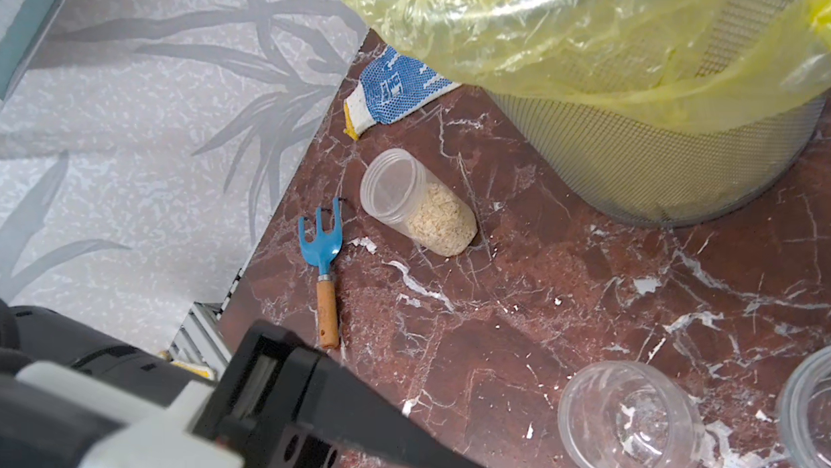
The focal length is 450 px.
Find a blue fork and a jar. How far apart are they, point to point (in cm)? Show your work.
Blue fork: at (321, 249), depth ≈ 60.2 cm
Jar: at (405, 196), depth ≈ 44.0 cm
Difference across the image ≈ 13.4 cm
Depth difference = 60.2 − 44.0 = 16.2 cm
Total distance = √(difference across the image² + depth difference²) = √(13.4² + 16.2²) = 21.0 cm
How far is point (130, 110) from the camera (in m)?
0.613
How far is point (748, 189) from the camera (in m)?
0.340
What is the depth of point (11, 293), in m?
0.600
